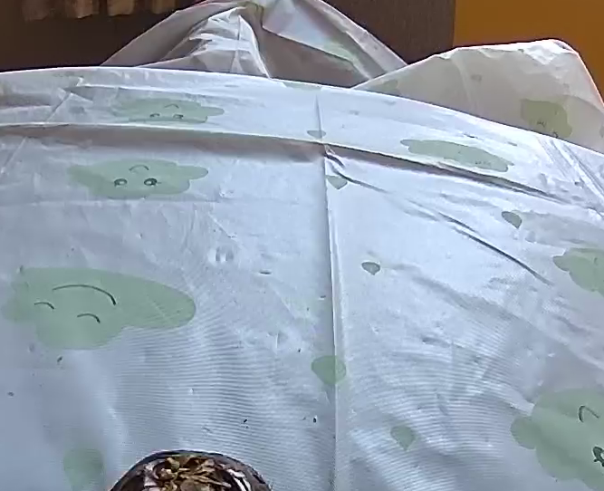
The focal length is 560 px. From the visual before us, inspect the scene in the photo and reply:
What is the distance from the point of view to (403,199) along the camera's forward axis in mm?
270

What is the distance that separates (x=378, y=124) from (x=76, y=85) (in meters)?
0.21

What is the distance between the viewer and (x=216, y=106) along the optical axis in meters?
0.35

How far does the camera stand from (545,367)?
18.3cm

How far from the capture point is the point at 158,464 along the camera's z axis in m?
0.11

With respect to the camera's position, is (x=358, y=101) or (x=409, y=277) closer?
(x=409, y=277)

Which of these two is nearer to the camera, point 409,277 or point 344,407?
point 344,407

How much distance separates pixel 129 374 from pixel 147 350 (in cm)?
1.2

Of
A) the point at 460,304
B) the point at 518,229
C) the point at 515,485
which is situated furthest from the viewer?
the point at 518,229

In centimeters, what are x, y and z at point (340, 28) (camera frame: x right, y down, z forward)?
(6.0, -28.7, 69.4)

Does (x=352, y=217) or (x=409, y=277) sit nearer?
(x=409, y=277)

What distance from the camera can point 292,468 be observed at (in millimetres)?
132

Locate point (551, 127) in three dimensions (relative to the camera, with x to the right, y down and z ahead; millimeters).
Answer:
(257, -134, 527)

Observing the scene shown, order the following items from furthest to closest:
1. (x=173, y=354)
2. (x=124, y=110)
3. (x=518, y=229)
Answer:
(x=124, y=110)
(x=518, y=229)
(x=173, y=354)

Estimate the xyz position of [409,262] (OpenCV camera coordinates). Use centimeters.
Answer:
(4.4, 0.5, 22.4)

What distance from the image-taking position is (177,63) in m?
0.53

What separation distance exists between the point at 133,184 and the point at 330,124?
0.14 meters

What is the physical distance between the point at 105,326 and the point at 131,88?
0.25 metres

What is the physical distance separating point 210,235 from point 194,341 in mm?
63

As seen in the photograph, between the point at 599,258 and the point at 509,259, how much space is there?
65mm

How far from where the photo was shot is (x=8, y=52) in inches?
43.16

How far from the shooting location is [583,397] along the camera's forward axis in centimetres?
17.3

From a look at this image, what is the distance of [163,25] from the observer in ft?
2.22
